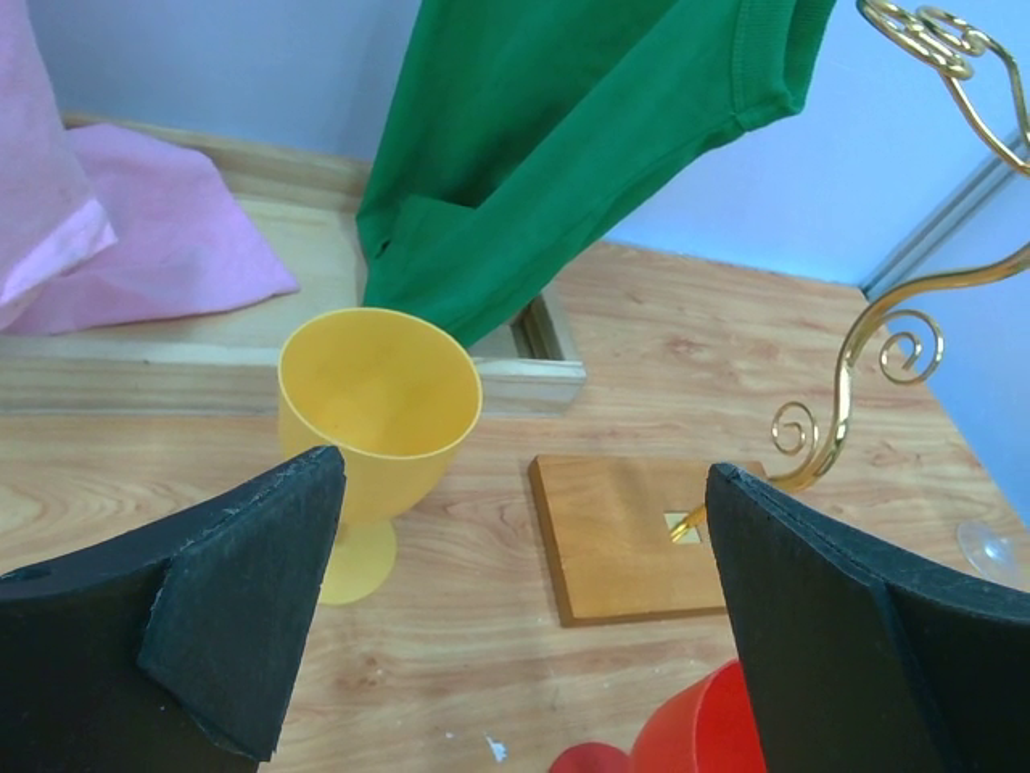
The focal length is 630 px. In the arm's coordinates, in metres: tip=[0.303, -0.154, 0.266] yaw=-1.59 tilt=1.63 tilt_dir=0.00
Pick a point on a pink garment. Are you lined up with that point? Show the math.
Pink garment: at (187, 256)
Where the gripper would land if it went straight down: (352, 740)
Error right in the image ≈ -0.186 m
Error up in the image ≈ 0.289 m
Image right, in the arm's axes = (cos(yaw), sin(yaw)) = (cos(-1.59), sin(-1.59)) = (-0.019, -1.000)
Image up, in the arm's axes = (-sin(yaw), cos(yaw)) = (1.000, -0.019)
Move = error right × image right + error up × image up = -0.186 × (-0.019, -1.000) + 0.289 × (1.000, -0.019) = (0.293, 0.181) m
Goal = tip + move = (0.303, -0.154) + (0.293, 0.181) = (0.596, 0.027) m
Distance to move = √(0.293² + 0.181²) = 0.344 m
Lined up (within 0.02 m)? 0.344 ≥ 0.02, so no
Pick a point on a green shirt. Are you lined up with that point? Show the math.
Green shirt: at (544, 113)
Where the gripper would land if it went straight down: (352, 740)
Error right in the image ≈ 0.027 m
Error up in the image ≈ 0.335 m
Image right, in the arm's axes = (cos(yaw), sin(yaw)) = (cos(-1.59), sin(-1.59)) = (-0.019, -1.000)
Image up, in the arm's axes = (-sin(yaw), cos(yaw)) = (1.000, -0.019)
Move = error right × image right + error up × image up = 0.027 × (-0.019, -1.000) + 0.335 × (1.000, -0.019) = (0.334, -0.033) m
Goal = tip + move = (0.303, -0.154) + (0.334, -0.033) = (0.637, -0.187) m
Distance to move = √(0.334² + (-0.033)²) = 0.336 m
Lined up (within 0.02 m)? 0.336 ≥ 0.02, so no
